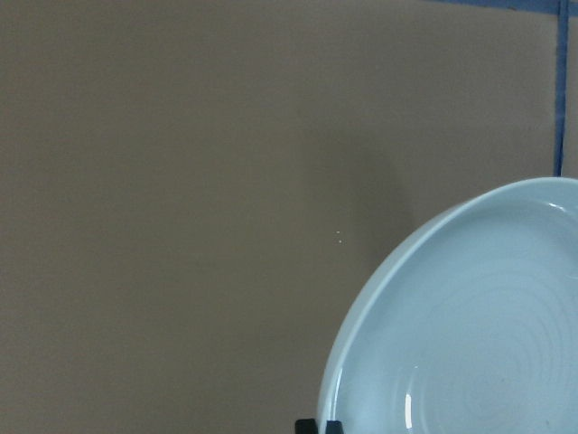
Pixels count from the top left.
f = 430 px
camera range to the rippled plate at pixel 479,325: 6.4 in
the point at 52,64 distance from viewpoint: 8.0 in
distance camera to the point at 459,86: 10.9 in
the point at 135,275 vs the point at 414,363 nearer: The point at 414,363
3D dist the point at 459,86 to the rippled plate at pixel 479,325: 7.0 in
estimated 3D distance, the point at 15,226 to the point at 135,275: 2.4 in
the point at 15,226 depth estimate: 8.1 in
